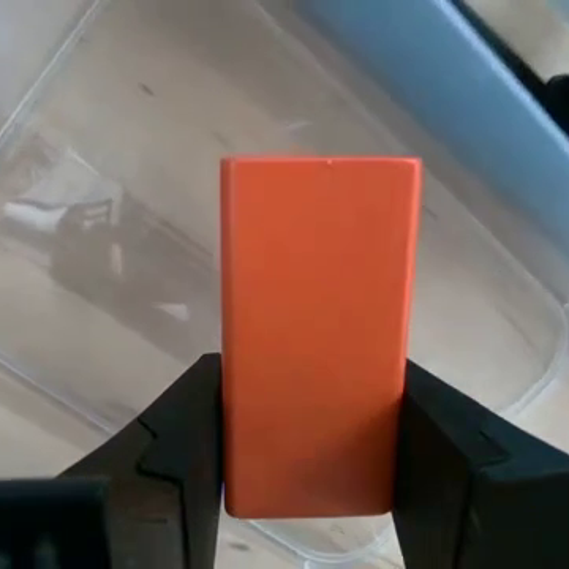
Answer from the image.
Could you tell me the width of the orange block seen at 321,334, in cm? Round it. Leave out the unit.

3

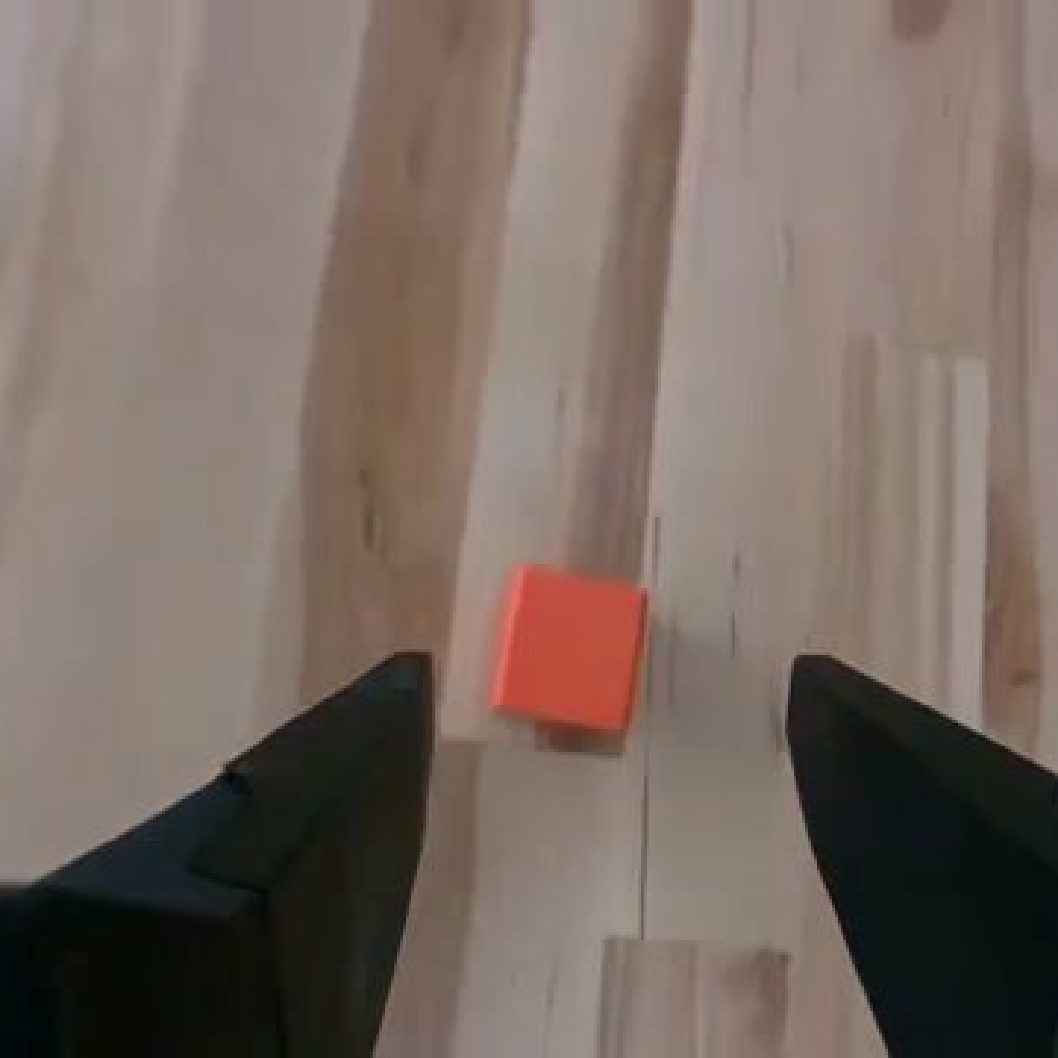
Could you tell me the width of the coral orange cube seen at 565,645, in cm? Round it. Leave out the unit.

3

